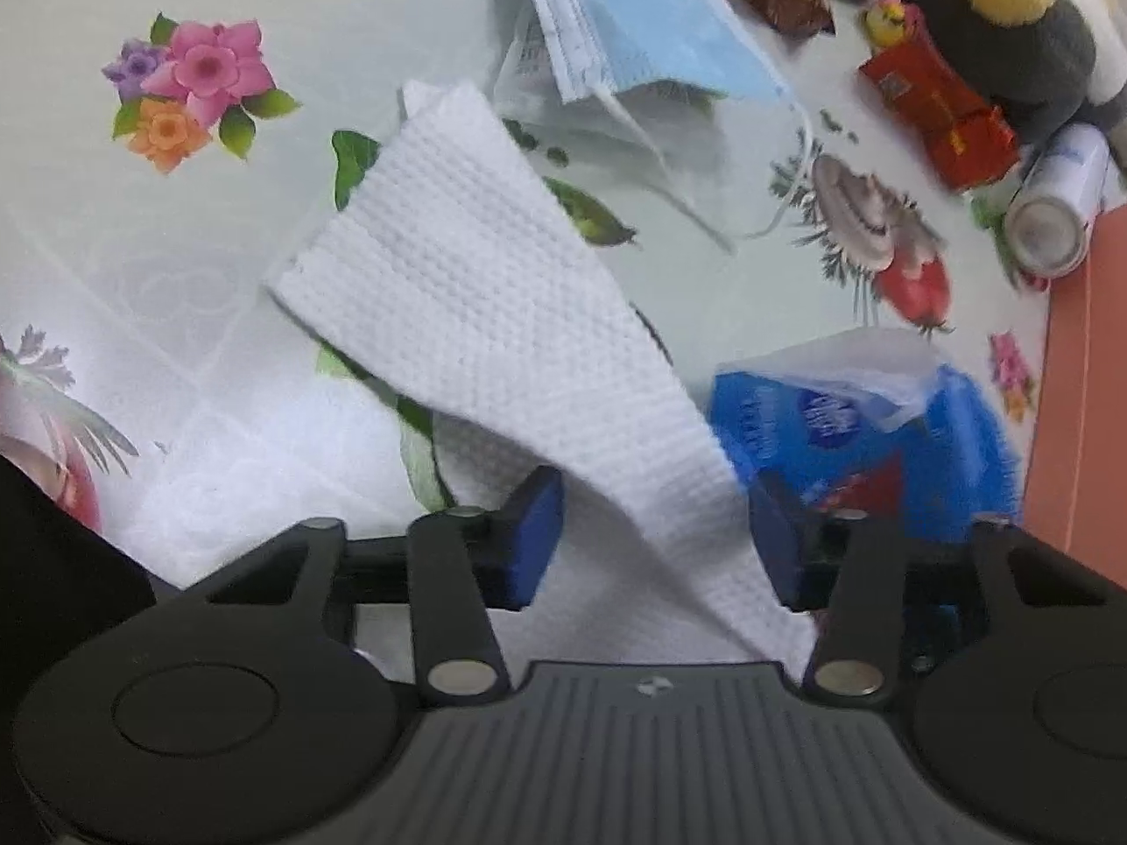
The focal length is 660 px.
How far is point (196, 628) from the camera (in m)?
0.06
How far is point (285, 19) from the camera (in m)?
0.17
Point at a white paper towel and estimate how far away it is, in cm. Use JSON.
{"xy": [452, 277], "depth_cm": 16.8}
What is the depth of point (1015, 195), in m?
0.38
